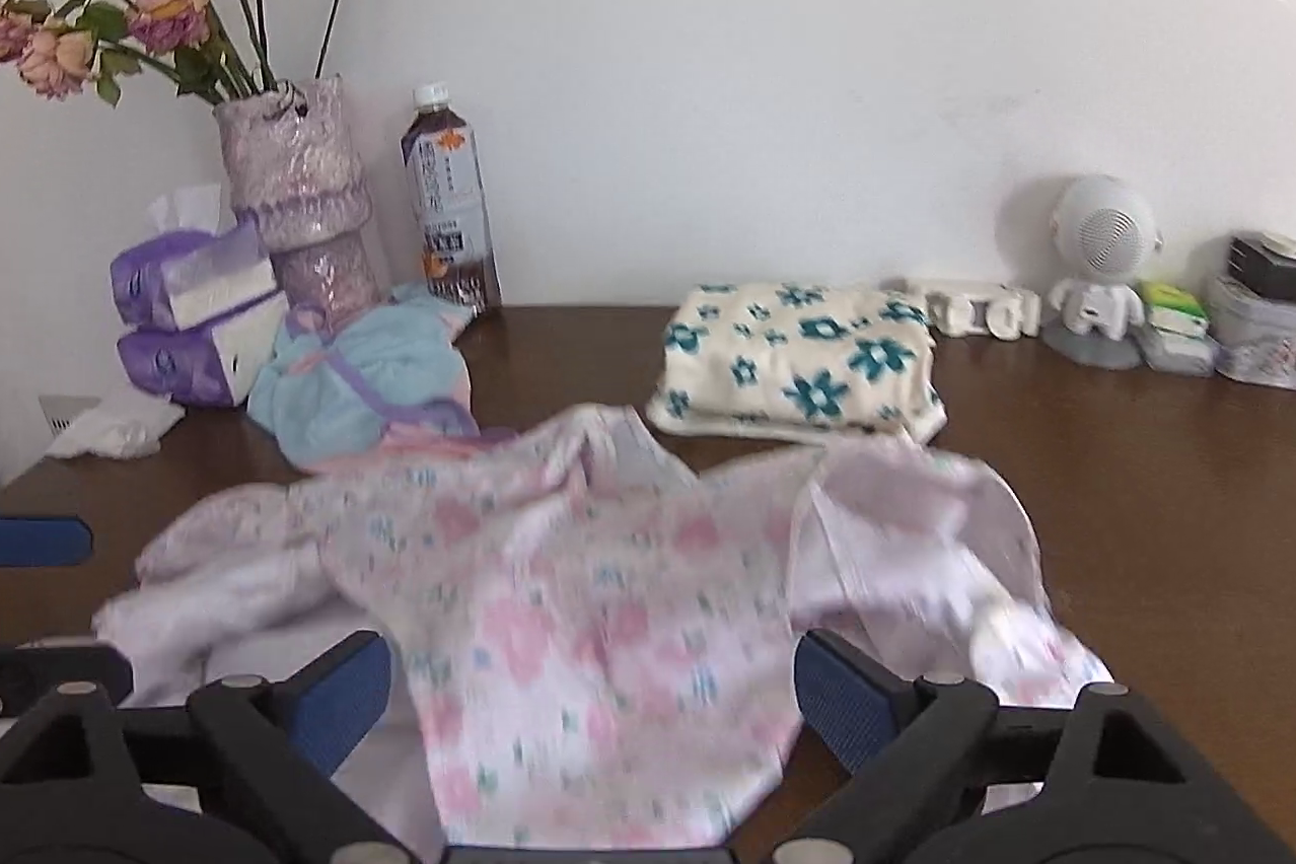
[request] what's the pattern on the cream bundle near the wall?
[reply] It has dark teal flowers printed on it.
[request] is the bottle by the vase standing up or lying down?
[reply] standing upright
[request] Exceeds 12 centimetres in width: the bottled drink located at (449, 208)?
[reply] No.
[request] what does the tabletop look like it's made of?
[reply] It looks like dark brown wood.
